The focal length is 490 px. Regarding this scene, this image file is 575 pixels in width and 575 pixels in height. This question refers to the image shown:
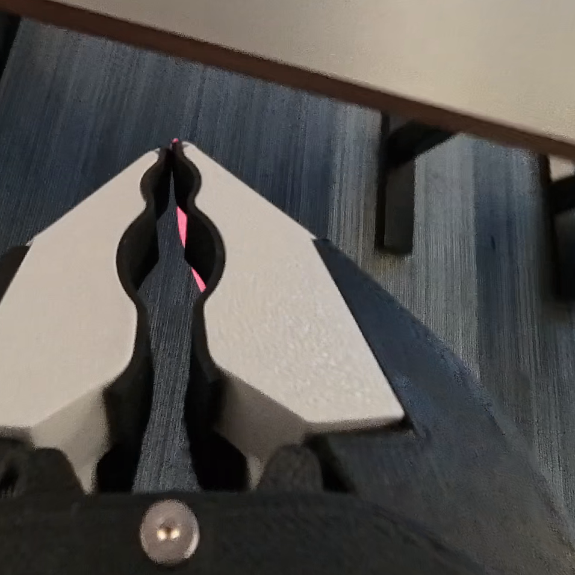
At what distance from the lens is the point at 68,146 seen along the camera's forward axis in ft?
3.274

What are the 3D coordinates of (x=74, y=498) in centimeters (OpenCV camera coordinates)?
(-2.4, 2.3, 5.5)

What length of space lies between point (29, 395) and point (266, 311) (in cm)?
3.9

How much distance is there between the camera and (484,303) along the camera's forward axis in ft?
4.482

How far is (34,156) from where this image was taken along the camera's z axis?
0.966 meters

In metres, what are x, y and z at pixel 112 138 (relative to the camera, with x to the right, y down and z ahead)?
(-0.407, -0.347, 1.039)

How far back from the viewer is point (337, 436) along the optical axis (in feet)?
0.232

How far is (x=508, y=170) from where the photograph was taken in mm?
1454

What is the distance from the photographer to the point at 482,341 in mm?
1347

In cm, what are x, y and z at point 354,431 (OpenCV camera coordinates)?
(0.8, 1.8, 7.2)

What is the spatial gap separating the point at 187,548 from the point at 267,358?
0.028 m

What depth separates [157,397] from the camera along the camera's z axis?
40.54 inches

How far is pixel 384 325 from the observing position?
3.40 inches

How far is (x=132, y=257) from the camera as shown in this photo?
0.094 m
